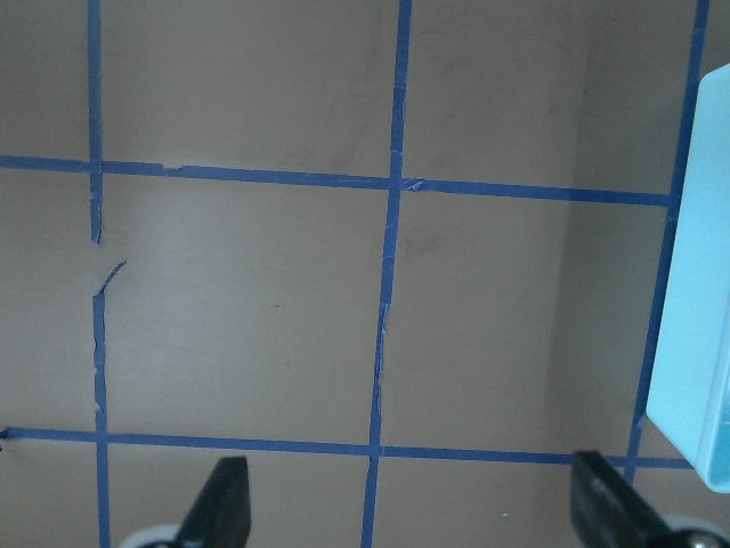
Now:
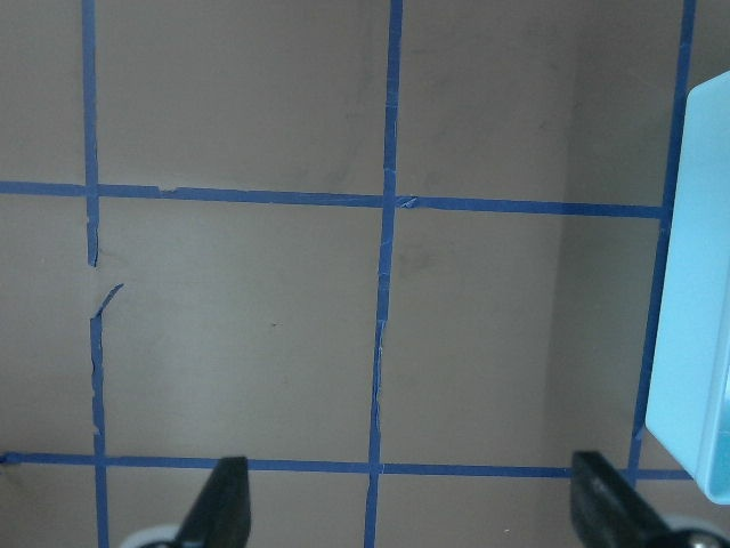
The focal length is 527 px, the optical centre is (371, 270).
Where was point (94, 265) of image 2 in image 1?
[97, 242]
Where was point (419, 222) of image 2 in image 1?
[424, 205]
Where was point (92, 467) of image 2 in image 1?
[94, 444]
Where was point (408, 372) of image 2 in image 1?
[411, 356]
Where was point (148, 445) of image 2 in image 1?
[150, 423]
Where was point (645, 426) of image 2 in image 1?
[645, 415]
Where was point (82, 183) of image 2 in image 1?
[86, 159]
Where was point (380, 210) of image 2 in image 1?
[386, 192]
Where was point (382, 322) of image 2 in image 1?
[386, 305]
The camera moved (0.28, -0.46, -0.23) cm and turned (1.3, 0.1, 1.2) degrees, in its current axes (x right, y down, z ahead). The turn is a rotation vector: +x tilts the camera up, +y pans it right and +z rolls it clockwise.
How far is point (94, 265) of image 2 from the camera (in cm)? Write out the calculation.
In image 1: (97, 242)
Lens distortion: small
With the camera's turn undone = (97, 242) rotated by (-1.3, -0.1, -1.2) degrees = (96, 260)
Disparity in y = 260 − 265 = -5 px, too small to triangulate
Depth by eye ≈ 44.5 cm
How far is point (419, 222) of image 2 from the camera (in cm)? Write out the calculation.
In image 1: (424, 205)
Lens distortion: small
With the camera's turn undone = (424, 205) rotated by (-1.3, -0.1, -1.2) degrees = (422, 216)
Disparity in y = 216 − 222 = -6 px, too small to triangulate
Depth by eye ≈ 44.5 cm
